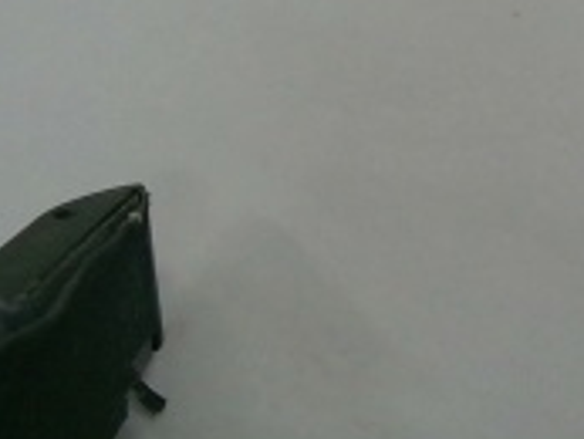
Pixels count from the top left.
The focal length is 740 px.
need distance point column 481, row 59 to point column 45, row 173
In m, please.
0.072m.
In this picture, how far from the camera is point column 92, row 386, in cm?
7.9cm.
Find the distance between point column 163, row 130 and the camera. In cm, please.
12.3cm.
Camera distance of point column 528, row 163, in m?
0.111m.
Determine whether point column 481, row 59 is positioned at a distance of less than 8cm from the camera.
No.
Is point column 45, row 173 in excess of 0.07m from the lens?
Yes.
